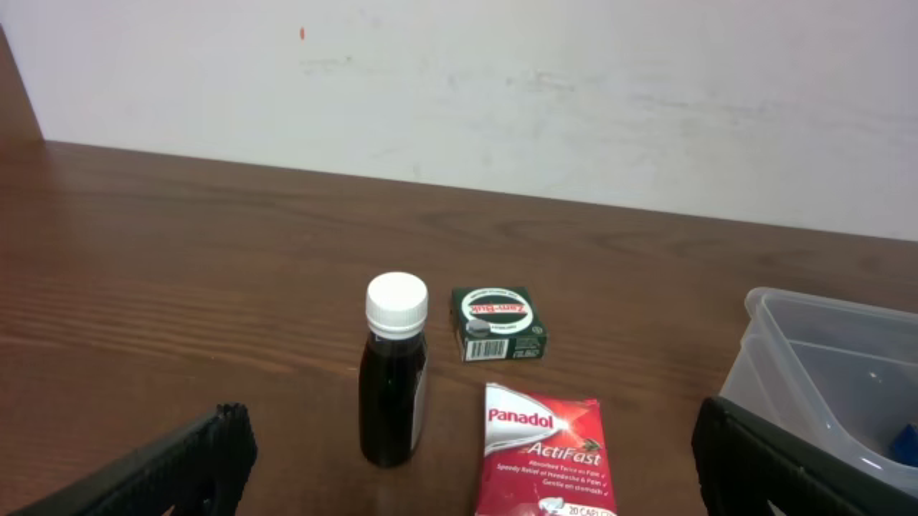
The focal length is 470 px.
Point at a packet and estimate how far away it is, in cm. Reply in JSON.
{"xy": [547, 478], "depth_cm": 23.4}
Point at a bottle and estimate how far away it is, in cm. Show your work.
Pixel: (393, 364)
Edge pixels: (360, 367), (425, 371)
Apparent span = √((425 - 360)² + (371 - 367)²) = 65 px
Actual span ≈ 3.4 cm
Distance from the camera = focal length · actual span / apparent span = 470 · 3.4 / 65 = 24.6 cm
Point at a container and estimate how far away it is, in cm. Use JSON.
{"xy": [818, 402], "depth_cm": 22.3}
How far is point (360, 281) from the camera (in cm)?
41.9
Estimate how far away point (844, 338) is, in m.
0.301
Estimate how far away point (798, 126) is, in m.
0.543
